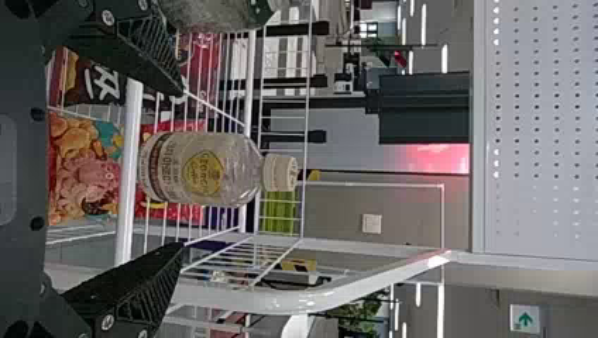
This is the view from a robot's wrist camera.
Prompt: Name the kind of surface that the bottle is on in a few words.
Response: A white wire rack

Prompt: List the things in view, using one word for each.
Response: Bottle, gripper, rack, packages, sign

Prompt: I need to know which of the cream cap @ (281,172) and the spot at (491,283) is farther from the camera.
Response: spot at (491,283)

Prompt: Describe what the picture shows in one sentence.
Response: In a view turned on its side, a black two-fingered gripper is open around a clear plastic bottle with a yellow label on a white wire rack, with colorful snack packages nearby.

